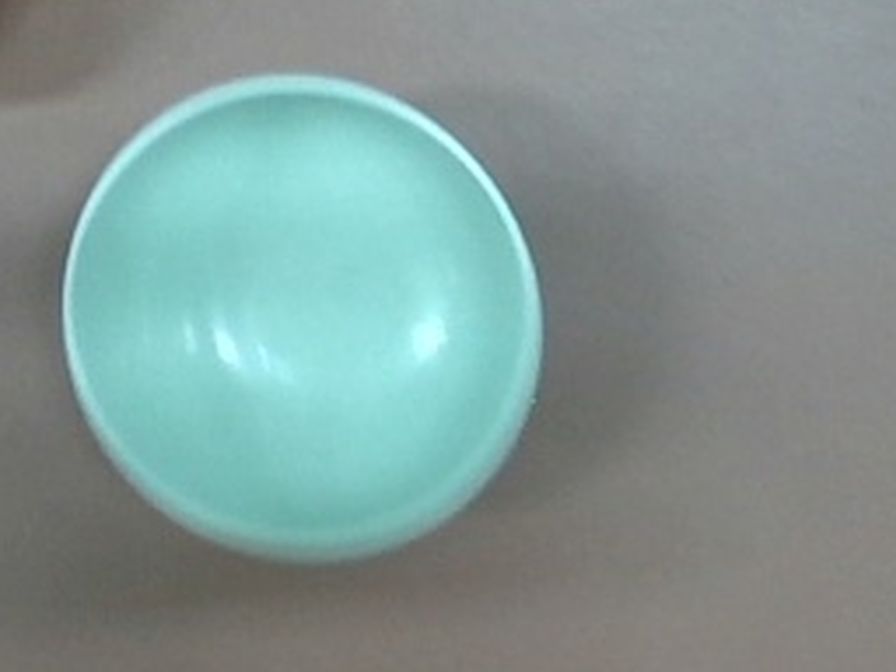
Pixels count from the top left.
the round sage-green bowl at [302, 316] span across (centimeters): 13.8
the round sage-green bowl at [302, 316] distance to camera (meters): 0.421
